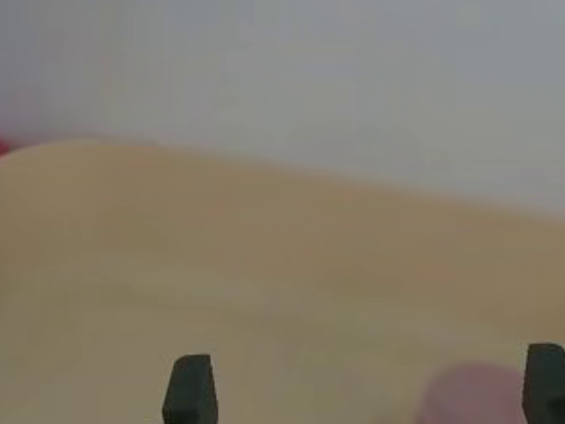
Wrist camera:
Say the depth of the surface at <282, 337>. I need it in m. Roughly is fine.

0.37 m.

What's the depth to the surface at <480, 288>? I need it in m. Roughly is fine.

0.37 m.

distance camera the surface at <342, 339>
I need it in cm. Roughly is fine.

37 cm.

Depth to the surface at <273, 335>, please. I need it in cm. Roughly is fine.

37 cm.

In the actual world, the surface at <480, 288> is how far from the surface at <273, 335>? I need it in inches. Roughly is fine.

4 in.

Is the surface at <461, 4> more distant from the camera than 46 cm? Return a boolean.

False

